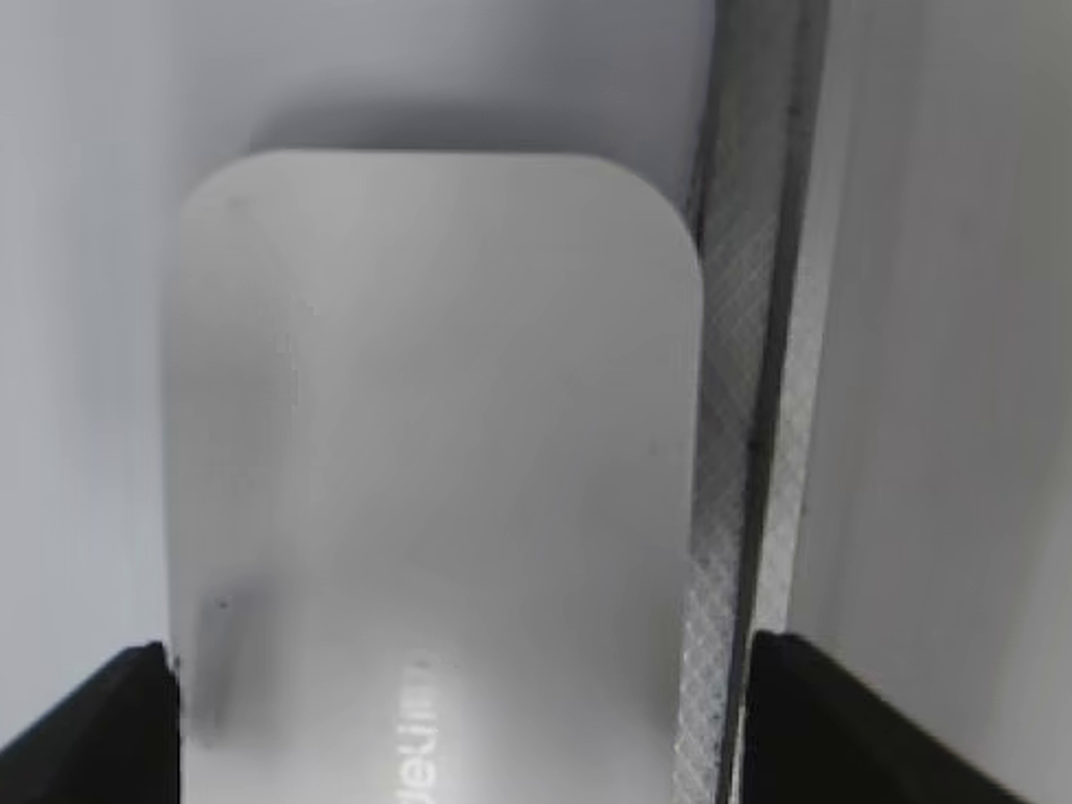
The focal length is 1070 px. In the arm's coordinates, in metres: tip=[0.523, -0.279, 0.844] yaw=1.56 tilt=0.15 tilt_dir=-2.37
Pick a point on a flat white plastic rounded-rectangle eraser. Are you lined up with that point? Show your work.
Flat white plastic rounded-rectangle eraser: pixel (428, 550)
Spot straight below the gripper: (459, 687)
Error right in the image ≈ -0.003 m
Error up in the image ≈ 0.016 m
Image right, in the arm's axes = (cos(yaw), sin(yaw)) = (cos(1.56), sin(1.56)) = (0.011, 1.000)
Image up, in the arm's axes = (-sin(yaw), cos(yaw)) = (-1.000, 0.011)
Move = error right × image right + error up × image up = -0.003 × (0.011, 1.000) + 0.016 × (-1.000, 0.011) = (-0.016, -0.003) m
Goal = tip + move = (0.523, -0.279) + (-0.016, -0.003) = (0.507, -0.282) m
Length of the move = √((-0.016)² + (-0.003)²) = 0.016 m
Lined up (within 0.02 m)? 0.016 < 0.02, so yes
